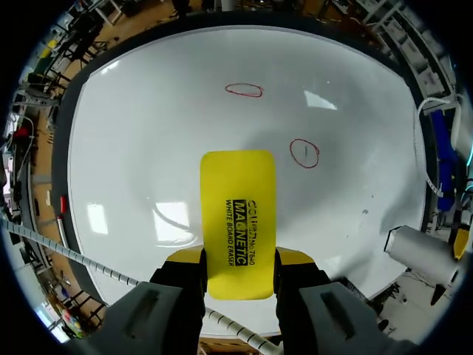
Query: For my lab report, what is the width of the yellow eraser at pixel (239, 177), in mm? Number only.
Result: 43
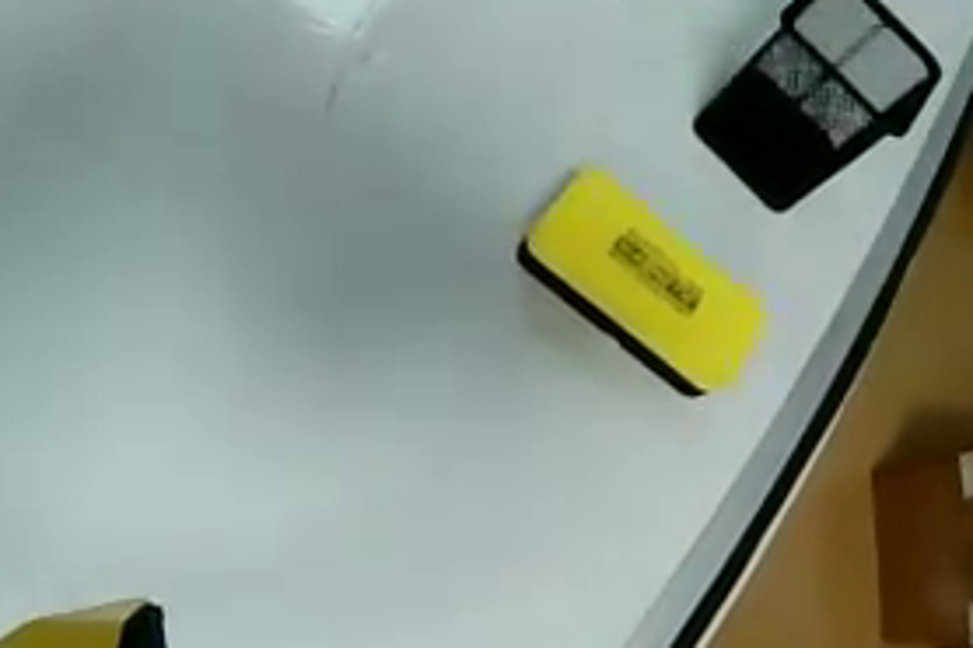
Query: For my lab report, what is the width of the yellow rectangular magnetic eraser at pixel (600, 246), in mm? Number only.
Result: 54
